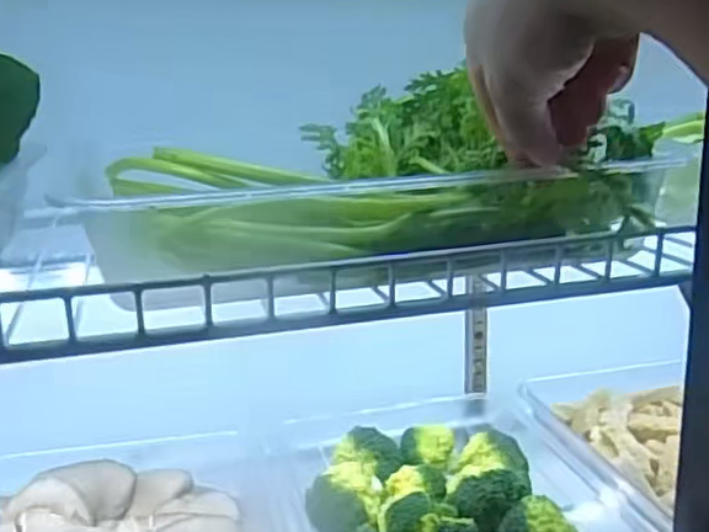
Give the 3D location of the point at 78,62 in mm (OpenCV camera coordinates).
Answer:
(-283, -209, 821)

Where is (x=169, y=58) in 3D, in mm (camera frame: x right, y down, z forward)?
(-195, -219, 844)

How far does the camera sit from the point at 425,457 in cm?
61.6

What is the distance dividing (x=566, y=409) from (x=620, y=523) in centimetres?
13.7

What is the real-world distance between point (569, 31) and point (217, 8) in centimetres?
60.4

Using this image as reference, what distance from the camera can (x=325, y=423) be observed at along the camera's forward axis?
81.0 centimetres

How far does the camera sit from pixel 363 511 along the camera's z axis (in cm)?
54.0

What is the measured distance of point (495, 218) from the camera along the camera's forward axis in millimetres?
386

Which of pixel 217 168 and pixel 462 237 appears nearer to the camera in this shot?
pixel 462 237

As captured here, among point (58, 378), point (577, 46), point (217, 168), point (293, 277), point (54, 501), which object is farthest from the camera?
point (58, 378)

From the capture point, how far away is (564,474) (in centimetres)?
62.2

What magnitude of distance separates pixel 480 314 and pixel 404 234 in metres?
0.37

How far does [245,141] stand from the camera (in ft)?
2.88

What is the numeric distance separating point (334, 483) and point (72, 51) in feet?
1.74

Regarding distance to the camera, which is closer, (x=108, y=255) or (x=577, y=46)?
(x=577, y=46)

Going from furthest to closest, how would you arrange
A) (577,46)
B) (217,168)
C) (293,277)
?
(217,168), (293,277), (577,46)

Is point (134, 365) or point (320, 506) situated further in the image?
point (134, 365)

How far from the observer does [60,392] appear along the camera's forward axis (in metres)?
0.78

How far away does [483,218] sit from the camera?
0.39m

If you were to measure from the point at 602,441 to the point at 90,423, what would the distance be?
0.49 metres

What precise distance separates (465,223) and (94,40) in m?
0.58

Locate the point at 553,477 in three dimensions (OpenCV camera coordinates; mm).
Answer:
(159, 169, 637)

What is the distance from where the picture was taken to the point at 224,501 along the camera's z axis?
54.8 cm
